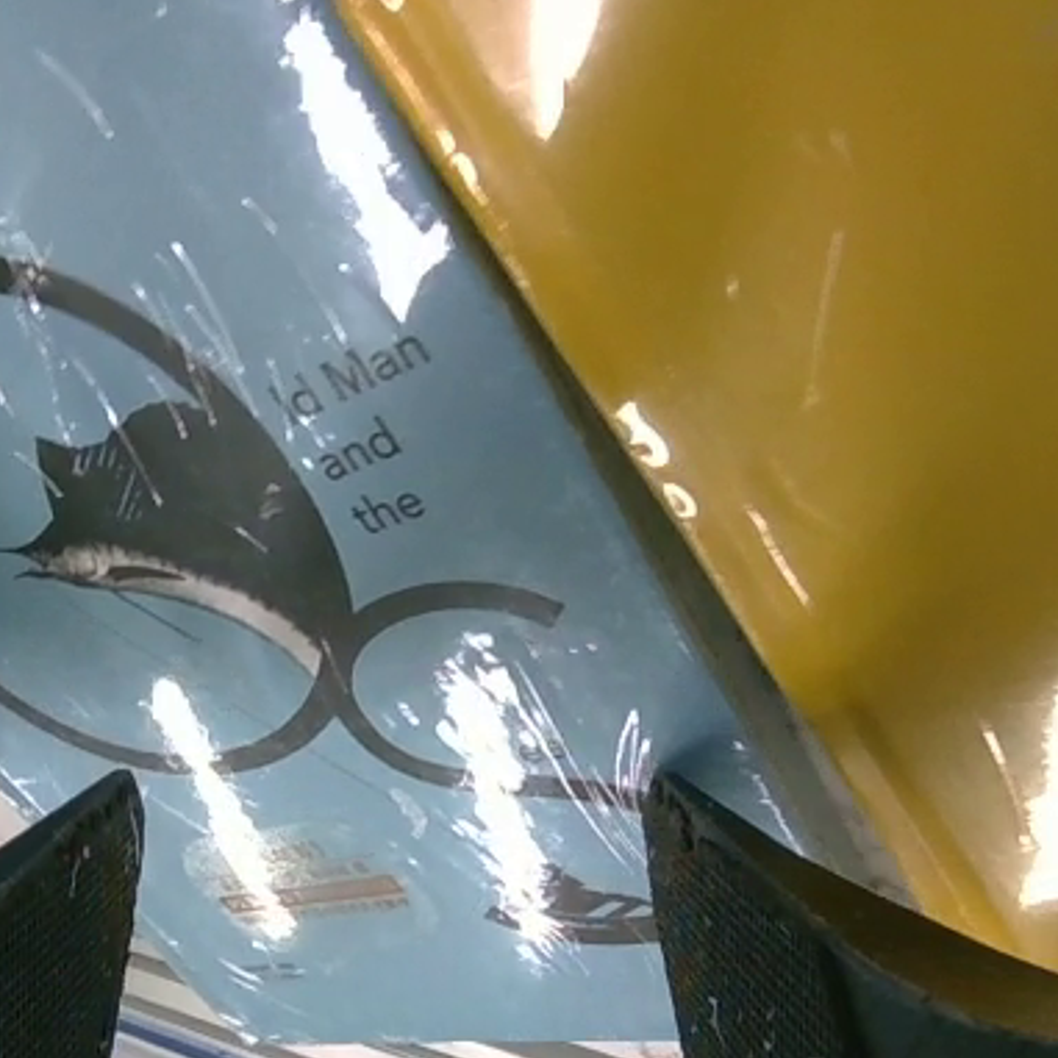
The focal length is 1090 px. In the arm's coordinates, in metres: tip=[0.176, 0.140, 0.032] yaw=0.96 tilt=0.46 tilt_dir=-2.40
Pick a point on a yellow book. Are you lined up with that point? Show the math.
Yellow book: pixel (912, 267)
Where the gripper would land: (435, 720)
Gap right in the image ≈ 0.043 m
Gap up in the image ≈ 0.079 m
Image right, in the arm's axes = (cos(yaw), sin(yaw)) = (cos(0.96), sin(0.96)) = (0.574, 0.819)
Image up, in the arm's axes = (-sin(yaw), cos(yaw)) = (-0.819, 0.574)
Move = gap right × image right + gap up × image up = 0.043 × (0.574, 0.819) + 0.079 × (-0.819, 0.574) = (-0.040, 0.081) m
Target = tip + move = (0.176, 0.140) + (-0.040, 0.081) = (0.136, 0.221) m
Length of the move = √((-0.040)² + 0.081²) = 0.090 m
Lined up (within 0.02 m)? 0.090 ≥ 0.02, so no
